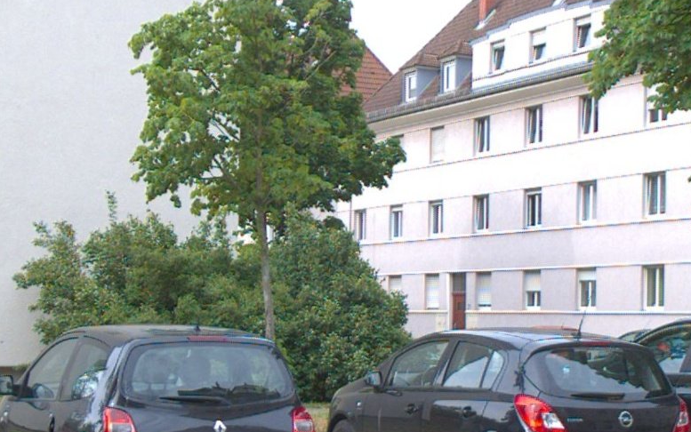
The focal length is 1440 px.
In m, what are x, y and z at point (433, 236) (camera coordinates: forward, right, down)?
(62.17, 3.78, 0.87)

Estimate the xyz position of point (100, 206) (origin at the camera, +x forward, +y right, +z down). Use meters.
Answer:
(25.38, -4.34, -0.16)

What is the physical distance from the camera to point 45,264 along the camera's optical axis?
23.4 meters

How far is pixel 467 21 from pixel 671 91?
46218mm

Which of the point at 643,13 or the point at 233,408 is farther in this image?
the point at 643,13

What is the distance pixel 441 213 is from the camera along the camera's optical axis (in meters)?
61.9

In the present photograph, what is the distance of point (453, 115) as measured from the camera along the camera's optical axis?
60.9 m

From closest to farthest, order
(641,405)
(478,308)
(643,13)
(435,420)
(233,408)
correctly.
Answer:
(233,408), (641,405), (435,420), (643,13), (478,308)

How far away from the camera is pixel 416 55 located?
6576 centimetres

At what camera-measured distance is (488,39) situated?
5899 cm

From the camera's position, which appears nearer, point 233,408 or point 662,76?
point 233,408

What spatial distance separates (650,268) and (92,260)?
30.1m

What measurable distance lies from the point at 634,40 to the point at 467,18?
51117 mm

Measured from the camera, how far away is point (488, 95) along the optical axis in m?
57.9

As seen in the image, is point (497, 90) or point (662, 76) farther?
point (497, 90)

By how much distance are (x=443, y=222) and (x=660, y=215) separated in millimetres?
13663

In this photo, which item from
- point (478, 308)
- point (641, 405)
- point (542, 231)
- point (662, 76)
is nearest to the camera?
point (641, 405)

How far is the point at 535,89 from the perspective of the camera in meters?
55.2

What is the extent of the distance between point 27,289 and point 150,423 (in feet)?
50.2

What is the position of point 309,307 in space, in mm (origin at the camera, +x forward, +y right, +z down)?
(24034, -603, 1460)

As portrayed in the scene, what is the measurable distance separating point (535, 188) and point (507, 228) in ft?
6.94

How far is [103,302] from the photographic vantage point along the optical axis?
2267cm

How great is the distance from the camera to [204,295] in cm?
2318
